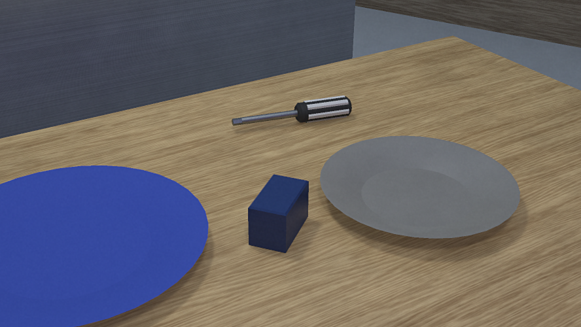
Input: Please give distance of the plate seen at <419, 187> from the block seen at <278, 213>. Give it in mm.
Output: 169
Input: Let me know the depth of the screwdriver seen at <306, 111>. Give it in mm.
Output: 799
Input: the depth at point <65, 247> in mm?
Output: 600
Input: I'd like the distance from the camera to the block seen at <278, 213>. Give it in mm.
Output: 584
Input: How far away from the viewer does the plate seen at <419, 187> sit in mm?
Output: 688
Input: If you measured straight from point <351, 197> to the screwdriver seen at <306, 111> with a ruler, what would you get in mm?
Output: 169
